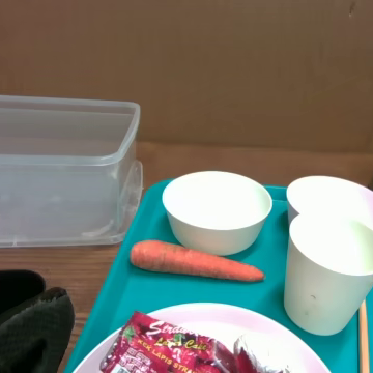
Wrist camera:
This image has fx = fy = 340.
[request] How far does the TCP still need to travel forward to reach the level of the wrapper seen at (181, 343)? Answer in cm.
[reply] About 9.6 centimeters along the axis.
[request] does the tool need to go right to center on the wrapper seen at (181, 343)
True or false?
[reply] false
